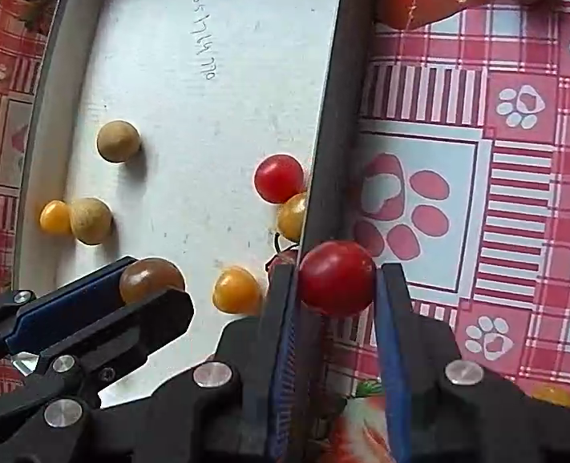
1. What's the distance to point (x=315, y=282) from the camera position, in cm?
12.1
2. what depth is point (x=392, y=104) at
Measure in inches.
7.9
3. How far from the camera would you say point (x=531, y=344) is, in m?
0.174
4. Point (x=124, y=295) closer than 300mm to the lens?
yes
